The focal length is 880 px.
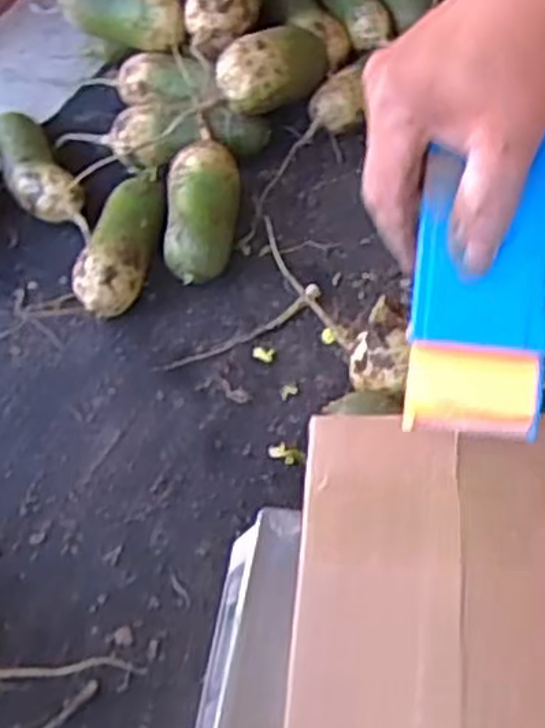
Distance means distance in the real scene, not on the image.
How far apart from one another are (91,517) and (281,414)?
0.578 ft

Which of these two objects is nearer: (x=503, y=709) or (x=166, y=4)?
(x=503, y=709)

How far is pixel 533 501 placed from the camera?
1.349 feet

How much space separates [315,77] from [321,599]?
65.7 cm

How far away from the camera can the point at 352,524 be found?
41.6 cm

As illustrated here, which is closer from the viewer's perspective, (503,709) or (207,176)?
(503,709)

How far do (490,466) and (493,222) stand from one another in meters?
0.125

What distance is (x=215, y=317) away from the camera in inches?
33.39

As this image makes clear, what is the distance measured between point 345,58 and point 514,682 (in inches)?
29.94

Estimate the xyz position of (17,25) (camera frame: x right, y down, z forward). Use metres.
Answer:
(-0.313, -0.420, 1.100)

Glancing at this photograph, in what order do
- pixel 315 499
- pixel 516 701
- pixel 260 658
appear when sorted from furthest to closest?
pixel 260 658 > pixel 315 499 > pixel 516 701

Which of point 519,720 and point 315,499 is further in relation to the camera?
point 315,499

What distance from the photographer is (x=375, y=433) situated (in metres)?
0.437

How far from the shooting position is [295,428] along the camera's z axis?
2.544ft

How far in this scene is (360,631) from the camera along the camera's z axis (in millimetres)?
389

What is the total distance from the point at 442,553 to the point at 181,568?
0.362 metres

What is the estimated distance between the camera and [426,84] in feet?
1.117

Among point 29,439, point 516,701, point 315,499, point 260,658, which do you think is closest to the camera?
point 516,701

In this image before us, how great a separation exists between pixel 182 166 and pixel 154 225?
0.064m

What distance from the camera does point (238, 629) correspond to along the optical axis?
595 millimetres

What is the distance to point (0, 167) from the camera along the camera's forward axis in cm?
95.3

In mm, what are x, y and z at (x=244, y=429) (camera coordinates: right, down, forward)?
(-22, 56, 779)

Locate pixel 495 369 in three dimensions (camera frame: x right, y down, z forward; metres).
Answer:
(0.099, 0.002, 0.380)
